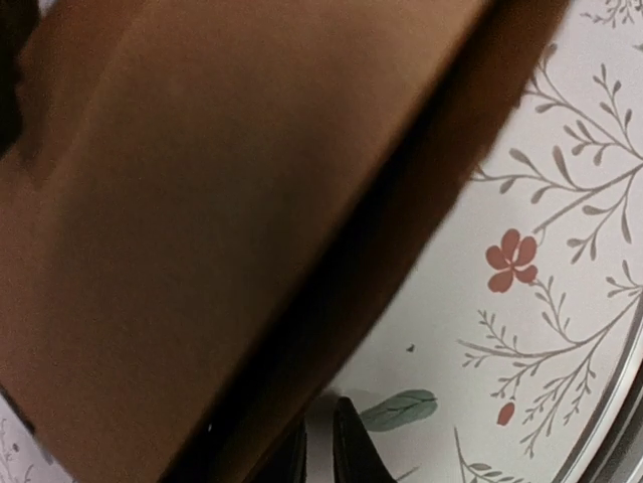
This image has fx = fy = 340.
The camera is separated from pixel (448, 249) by 9.2 centimeters.
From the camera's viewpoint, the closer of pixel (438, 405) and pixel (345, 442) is pixel (345, 442).
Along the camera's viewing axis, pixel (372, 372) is 9.4 centimeters out.
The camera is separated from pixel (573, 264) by 8.6 centimeters.
